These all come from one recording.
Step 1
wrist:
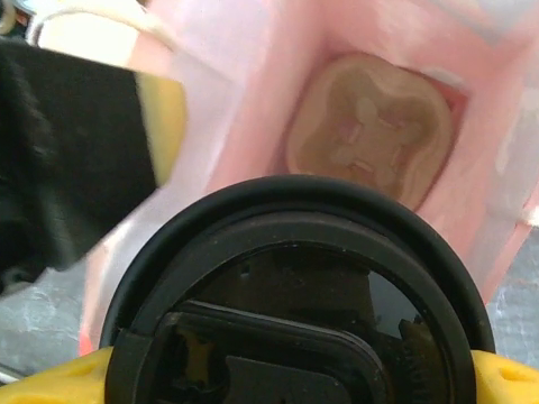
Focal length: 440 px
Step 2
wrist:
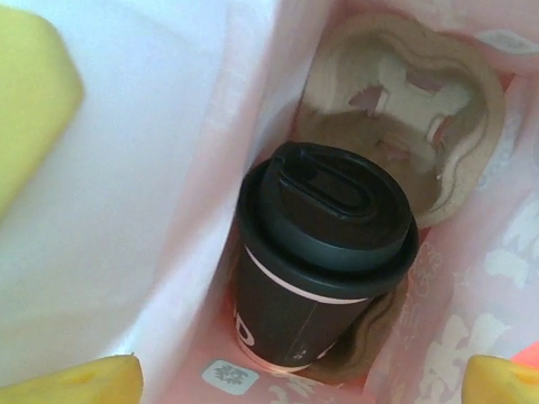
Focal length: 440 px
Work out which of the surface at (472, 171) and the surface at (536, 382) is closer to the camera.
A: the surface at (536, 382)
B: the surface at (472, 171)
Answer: A
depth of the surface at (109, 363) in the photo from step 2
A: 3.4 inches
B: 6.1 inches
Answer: A
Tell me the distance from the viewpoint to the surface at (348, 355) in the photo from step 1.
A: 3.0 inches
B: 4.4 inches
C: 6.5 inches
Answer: A
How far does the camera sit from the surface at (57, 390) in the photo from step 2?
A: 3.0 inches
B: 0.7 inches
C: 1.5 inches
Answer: A
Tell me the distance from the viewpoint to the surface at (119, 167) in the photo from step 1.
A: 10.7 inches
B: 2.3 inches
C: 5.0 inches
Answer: C
